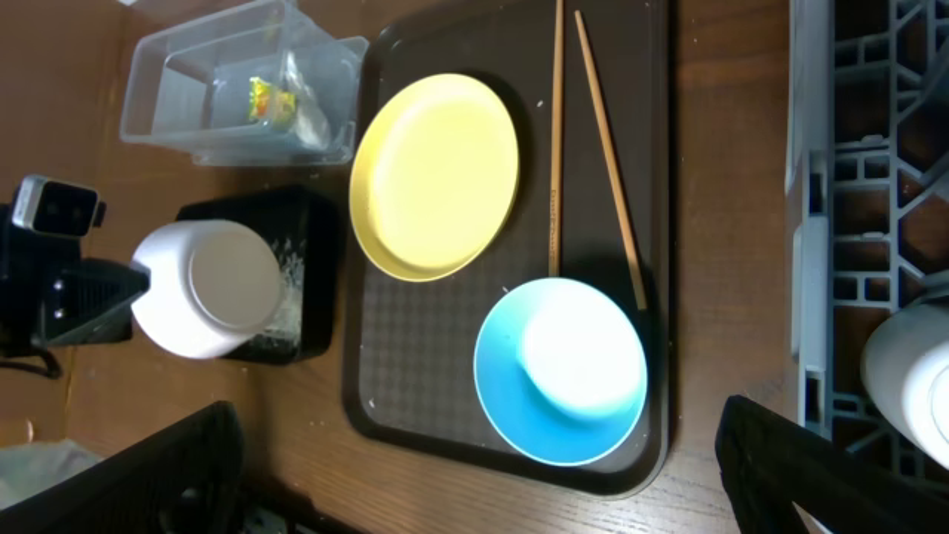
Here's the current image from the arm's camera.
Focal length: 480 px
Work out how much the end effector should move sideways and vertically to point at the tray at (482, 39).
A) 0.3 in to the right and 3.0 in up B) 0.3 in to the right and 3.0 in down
A) 0.3 in to the right and 3.0 in up
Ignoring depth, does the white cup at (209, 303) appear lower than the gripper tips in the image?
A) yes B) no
B) no
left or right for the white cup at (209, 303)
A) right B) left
B) left
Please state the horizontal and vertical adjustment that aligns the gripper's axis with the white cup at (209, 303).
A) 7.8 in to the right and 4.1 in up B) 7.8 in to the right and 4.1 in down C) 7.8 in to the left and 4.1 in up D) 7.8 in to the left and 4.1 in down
D) 7.8 in to the left and 4.1 in down
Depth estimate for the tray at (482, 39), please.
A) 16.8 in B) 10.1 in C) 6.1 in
A) 16.8 in
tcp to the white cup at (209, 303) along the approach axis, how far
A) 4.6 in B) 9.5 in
B) 9.5 in
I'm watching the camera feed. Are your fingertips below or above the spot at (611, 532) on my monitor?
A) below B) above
B) above
